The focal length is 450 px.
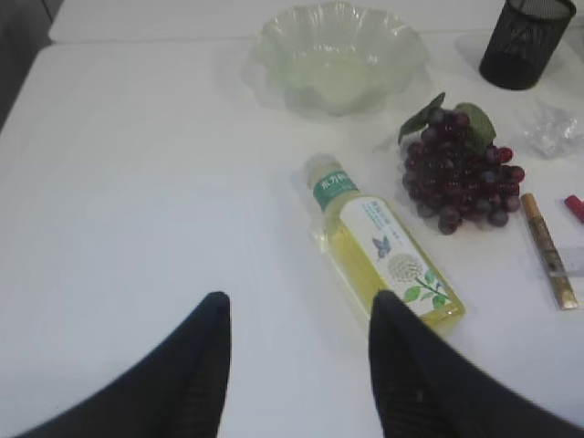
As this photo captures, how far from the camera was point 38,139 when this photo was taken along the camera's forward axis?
52.4cm

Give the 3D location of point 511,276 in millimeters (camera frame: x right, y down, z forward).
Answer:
(206, 68, 426)

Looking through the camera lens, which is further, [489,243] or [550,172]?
[550,172]

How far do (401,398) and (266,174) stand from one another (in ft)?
1.36

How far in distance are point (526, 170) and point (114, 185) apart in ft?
1.50

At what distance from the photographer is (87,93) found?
576 mm

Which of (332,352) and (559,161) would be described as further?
(559,161)

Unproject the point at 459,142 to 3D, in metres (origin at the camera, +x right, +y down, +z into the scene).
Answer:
(0.174, -0.064, 0.470)

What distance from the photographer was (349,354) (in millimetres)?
377

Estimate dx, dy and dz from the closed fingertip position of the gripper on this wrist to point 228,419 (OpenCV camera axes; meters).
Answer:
(-0.051, 0.132, 0.224)

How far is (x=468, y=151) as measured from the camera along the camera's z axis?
47.1cm

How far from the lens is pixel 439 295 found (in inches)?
13.59

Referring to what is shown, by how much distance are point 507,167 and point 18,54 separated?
3.318ft

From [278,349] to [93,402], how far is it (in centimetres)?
32.2

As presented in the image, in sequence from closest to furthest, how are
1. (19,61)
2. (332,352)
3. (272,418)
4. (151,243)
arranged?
(272,418), (332,352), (151,243), (19,61)

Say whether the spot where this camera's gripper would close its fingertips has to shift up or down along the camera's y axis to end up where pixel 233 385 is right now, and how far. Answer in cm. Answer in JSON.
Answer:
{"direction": "down", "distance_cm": 11.3}

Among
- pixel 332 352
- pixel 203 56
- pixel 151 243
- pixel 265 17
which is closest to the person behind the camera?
pixel 332 352

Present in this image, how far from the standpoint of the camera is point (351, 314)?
39.9 centimetres

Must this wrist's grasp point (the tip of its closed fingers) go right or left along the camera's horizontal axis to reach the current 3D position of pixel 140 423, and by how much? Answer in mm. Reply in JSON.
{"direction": "left", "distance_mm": 24}

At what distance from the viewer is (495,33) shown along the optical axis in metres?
0.59

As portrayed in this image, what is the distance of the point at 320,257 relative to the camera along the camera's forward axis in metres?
0.43

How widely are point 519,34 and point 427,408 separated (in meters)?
0.60

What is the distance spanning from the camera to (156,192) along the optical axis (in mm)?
479

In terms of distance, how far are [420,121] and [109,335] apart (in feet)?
1.21

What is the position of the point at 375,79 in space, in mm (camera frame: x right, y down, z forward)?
(111, -166, 600)

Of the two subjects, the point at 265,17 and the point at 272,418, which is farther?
the point at 265,17

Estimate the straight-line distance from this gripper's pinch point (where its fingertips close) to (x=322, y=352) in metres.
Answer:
0.27
